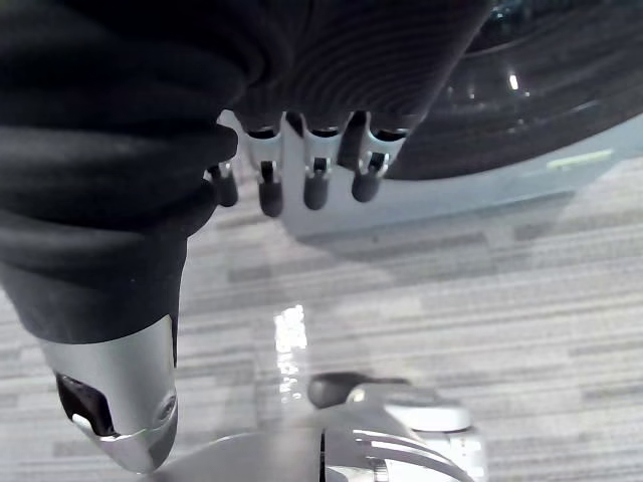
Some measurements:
The segment joining the surface at (x=614, y=386) and the surface at (x=366, y=347) has a length of 0.40 metres.
From the lens, the surface at (x=366, y=347) is about 0.55 metres away.
The range from the camera to the surface at (x=574, y=383) is 0.49 metres.
The camera depth at the surface at (x=570, y=32) is 0.27 metres.
The estimated depth of the surface at (x=614, y=386) from the camera is 0.48 metres.
When the surface at (x=553, y=354) and the surface at (x=263, y=138) are compared by distance to the camera, the closer is the surface at (x=263, y=138).
The distance from the camera to the surface at (x=341, y=387) is 0.54 metres.
